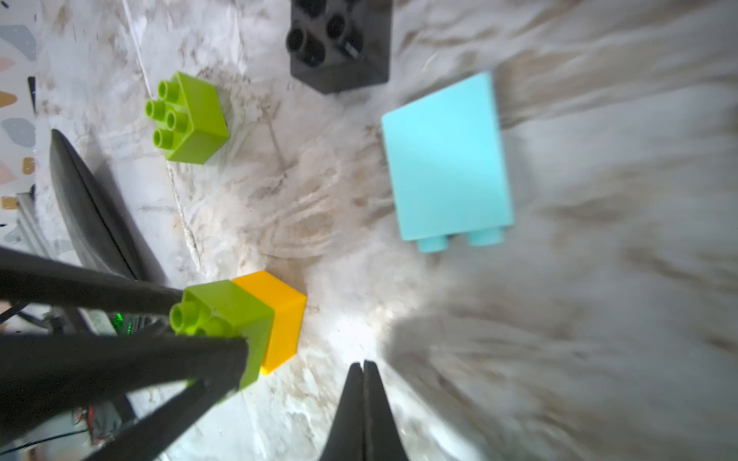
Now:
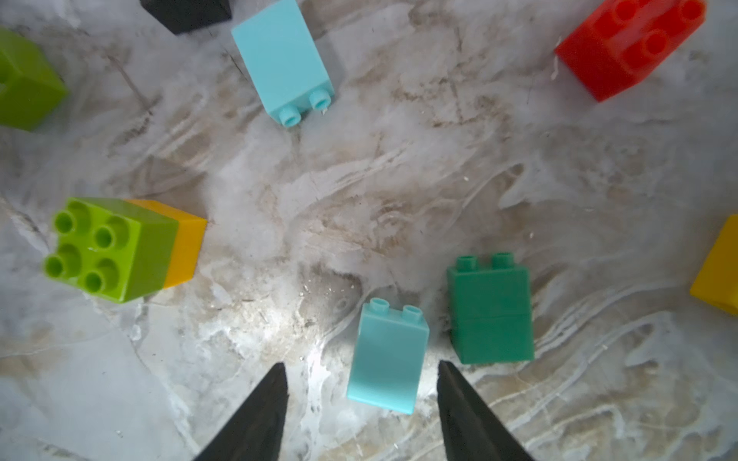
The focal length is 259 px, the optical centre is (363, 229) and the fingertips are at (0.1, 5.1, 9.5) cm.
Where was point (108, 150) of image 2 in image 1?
[247, 200]
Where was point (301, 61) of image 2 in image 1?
[473, 191]
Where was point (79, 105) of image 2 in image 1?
[234, 151]
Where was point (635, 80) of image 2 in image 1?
out of view
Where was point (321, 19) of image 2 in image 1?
[522, 97]
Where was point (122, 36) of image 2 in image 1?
[275, 87]
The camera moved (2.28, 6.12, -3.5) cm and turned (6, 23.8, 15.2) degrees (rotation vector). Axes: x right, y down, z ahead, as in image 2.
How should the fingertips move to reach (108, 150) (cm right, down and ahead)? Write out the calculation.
In image 1: (247, 200)
Lens distortion: small
Without the rotation = (247, 200) rotated by (-6, -23.8, -15.2) degrees = (76, 283)
Disparity in y = 283 − 150 = 133 px
Pixels from centre = 283 − 229 = 54 px
Depth = (focal length × move down − pixels from centre × move ahead) ÷ disparity = (259 × 6.12 − 54 × (-3.5)) ÷ 133 = (1585.08 − (-189)) ÷ 133 = 1774.08 ÷ 133 = 13.3 cm
Right of the camera ≈ -13.1 cm
Down from the camera ≈ -3.8 cm
From the fingertips = (right, down, depth) − fingertips = (-13.1, -3.8, 13.3) − (0.1, 5.1, 9.5) = (-13.2, -8.9, 3.8) cm
Between the fingers? no
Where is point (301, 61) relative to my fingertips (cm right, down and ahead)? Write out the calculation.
In image 1: (473, 191)
Lens distortion: small
Without the rotation = (473, 191) rotated by (-6, -23.8, -15.2) degrees = (351, 209)
Disparity in y = 209 − 61 = 148 px
Pixels from centre = 209 − 229 = -20 px
Depth = (focal length × move down − pixels from centre × move ahead) ÷ disparity = (259 × 6.12 − (-20) × (-3.5)) ÷ 148 = (1585.08 − 70) ÷ 148 = 1515.08 ÷ 148 = 10.2 cm
Right of the camera ≈ -2.5 cm
Down from the camera ≈ -6.1 cm
From the fingertips = (right, down, depth) − fingertips = (-2.5, -6.1, 10.2) − (0.1, 5.1, 9.5) = (-2.6, -11.2, 0.7) cm
Between the fingers? no
